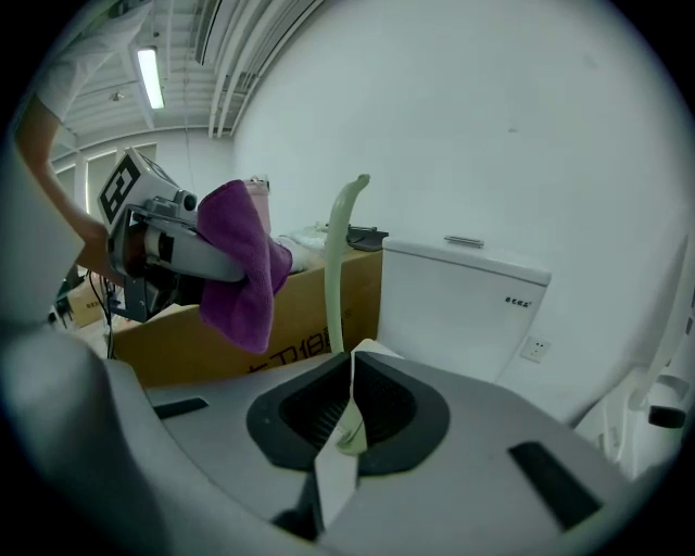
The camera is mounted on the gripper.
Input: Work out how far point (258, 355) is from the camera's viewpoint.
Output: approximately 33.0 centimetres
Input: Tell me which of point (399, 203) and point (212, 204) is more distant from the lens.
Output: point (399, 203)
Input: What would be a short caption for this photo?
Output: Grippers at work beside a toilet
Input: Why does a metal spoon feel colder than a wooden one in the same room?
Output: Metal conducts heat away from your hand faster than wood does.
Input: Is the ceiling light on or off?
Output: The ceiling light is on.
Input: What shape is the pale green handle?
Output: Long, thin and slightly curved
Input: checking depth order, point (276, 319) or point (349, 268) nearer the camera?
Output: point (276, 319)
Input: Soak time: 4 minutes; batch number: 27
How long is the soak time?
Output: The soak time is 4 minutes.
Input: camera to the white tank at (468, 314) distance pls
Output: approximately 27.9 centimetres
